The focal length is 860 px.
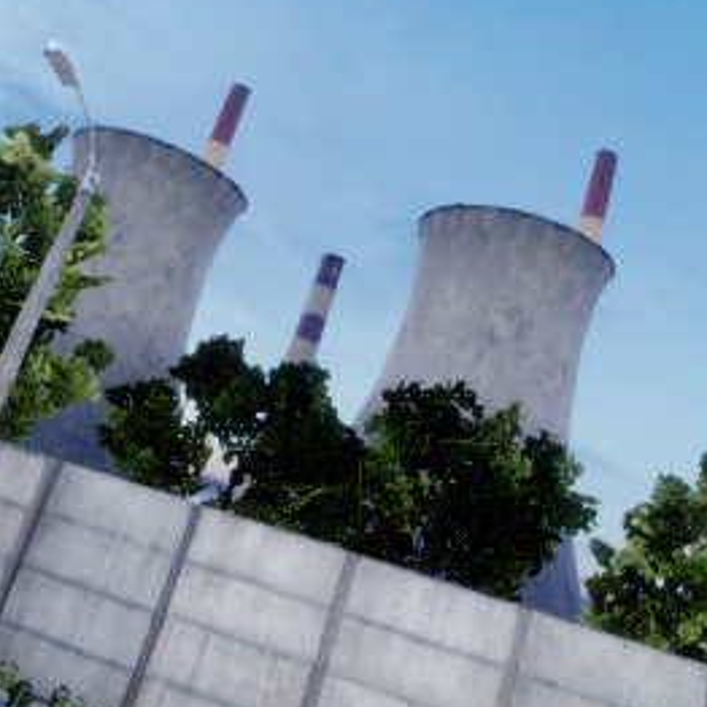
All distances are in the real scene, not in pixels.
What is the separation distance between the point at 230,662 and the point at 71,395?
9367 millimetres

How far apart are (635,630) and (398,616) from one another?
649 cm

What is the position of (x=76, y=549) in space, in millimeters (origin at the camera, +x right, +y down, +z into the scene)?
(-4838, 3376, 15866)

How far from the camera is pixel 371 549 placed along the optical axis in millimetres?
18875

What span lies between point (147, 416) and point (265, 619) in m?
5.39

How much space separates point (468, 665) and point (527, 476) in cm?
624

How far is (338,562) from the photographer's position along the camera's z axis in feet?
48.7

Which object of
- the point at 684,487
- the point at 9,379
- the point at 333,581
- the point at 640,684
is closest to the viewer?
the point at 640,684

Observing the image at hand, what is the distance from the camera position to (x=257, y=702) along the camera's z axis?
1452 centimetres

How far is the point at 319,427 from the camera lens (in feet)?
62.3

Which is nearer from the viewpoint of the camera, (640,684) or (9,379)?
(640,684)

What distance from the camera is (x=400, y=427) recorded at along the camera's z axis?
20.3m

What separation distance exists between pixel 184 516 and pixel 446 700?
5333 millimetres

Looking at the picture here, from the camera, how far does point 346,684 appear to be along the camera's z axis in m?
14.3

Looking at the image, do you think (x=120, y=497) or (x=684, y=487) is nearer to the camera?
(x=120, y=497)

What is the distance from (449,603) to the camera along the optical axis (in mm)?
14304

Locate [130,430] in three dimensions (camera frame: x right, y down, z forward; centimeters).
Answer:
(-458, 152, 1838)

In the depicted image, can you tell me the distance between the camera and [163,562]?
15474 millimetres

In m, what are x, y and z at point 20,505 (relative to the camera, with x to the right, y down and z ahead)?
(-5.95, 2.66, 16.12)

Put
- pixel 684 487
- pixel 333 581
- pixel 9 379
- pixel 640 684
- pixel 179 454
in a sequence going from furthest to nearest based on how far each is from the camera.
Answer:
1. pixel 179 454
2. pixel 684 487
3. pixel 9 379
4. pixel 333 581
5. pixel 640 684

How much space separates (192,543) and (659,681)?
7.82 meters

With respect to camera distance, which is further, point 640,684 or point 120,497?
point 120,497

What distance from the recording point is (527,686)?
13631 mm
